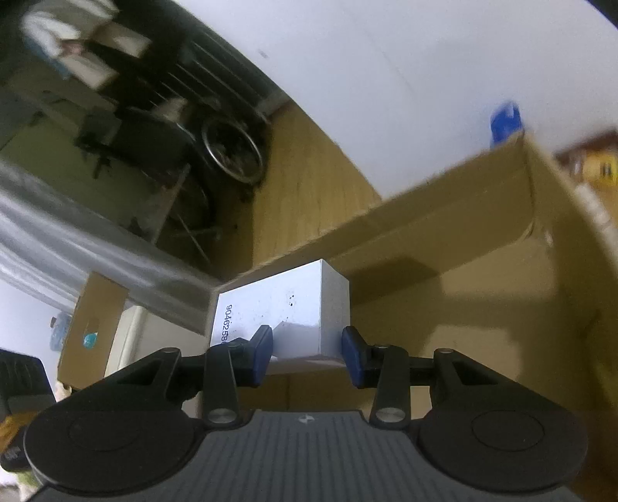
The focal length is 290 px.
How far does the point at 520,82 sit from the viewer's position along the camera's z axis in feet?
1.235

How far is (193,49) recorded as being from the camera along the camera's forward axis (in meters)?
1.371

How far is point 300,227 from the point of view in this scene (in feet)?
3.942

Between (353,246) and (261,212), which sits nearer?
(353,246)

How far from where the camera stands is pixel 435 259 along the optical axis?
0.211 metres

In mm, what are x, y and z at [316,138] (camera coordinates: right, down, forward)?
(51, -678, 1434)

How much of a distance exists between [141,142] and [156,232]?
60.6 cm

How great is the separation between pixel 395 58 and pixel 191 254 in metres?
1.237

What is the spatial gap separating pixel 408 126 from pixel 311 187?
0.750 m

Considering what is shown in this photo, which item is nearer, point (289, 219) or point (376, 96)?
point (376, 96)

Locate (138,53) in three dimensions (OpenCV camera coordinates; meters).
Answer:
(-1.065, -1.342, 1.200)

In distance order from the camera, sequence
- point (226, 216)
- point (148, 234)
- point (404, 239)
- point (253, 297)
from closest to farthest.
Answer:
point (253, 297) < point (404, 239) < point (148, 234) < point (226, 216)

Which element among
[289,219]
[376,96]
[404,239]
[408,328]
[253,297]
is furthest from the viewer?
[289,219]

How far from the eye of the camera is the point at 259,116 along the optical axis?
1.813 m

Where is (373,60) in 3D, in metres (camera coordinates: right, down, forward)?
(0.122, -0.380, 0.422)

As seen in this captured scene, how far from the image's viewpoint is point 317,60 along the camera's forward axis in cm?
44.2

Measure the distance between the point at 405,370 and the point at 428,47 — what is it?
552 mm

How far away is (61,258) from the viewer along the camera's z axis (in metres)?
0.762

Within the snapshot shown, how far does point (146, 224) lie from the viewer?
112.3cm

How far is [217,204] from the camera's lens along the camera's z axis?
1.817 meters

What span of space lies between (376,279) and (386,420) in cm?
18.9

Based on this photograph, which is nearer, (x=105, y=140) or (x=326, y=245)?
(x=326, y=245)

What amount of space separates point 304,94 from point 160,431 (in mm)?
609
